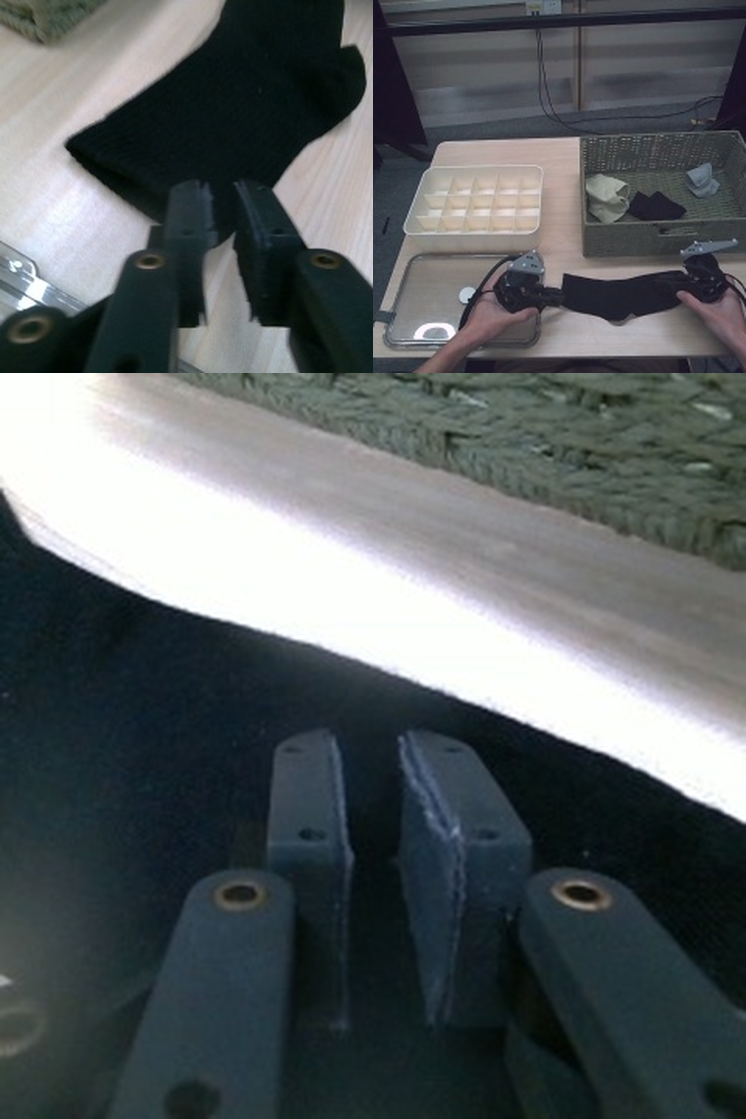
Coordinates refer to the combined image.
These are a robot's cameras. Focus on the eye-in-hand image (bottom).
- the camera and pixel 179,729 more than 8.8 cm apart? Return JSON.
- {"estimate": true}
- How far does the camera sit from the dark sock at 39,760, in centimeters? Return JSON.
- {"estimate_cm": 12.2}
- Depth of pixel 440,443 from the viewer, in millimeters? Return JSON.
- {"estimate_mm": 133}
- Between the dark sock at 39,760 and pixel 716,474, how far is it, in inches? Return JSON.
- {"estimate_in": 4.8}
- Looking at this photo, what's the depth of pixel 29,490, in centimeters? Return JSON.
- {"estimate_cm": 16.9}
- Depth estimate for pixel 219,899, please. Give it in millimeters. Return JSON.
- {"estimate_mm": 65}
